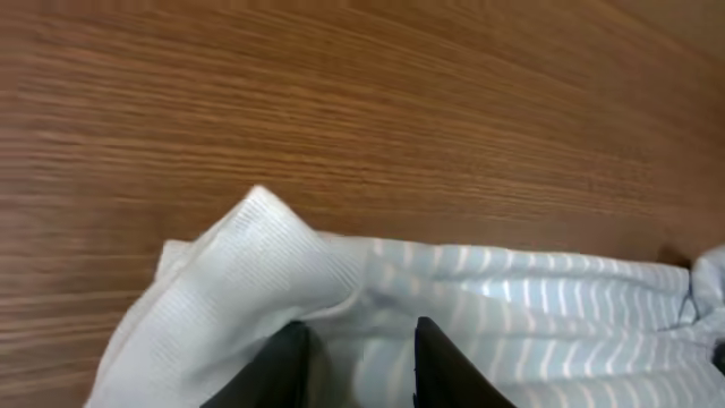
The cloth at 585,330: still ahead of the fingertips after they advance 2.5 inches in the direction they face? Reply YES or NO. NO
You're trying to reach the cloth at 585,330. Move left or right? right
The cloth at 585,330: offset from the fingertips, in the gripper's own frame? right 3.7 inches; down 1.7 inches; forward 1.7 inches
